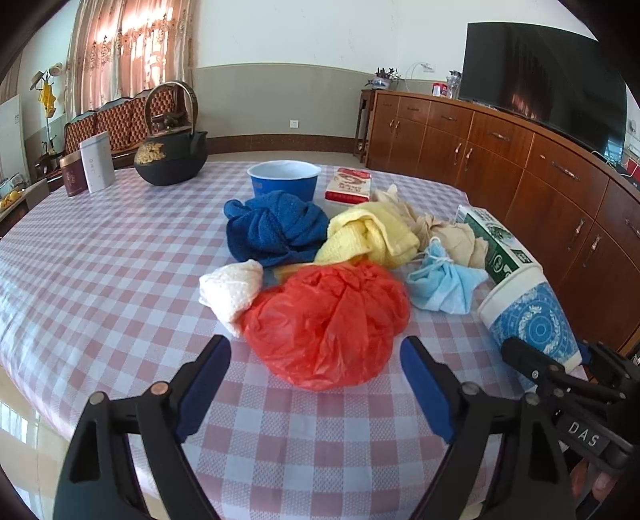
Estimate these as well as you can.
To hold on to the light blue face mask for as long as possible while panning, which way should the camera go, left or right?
right
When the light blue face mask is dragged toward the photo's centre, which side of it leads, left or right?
left
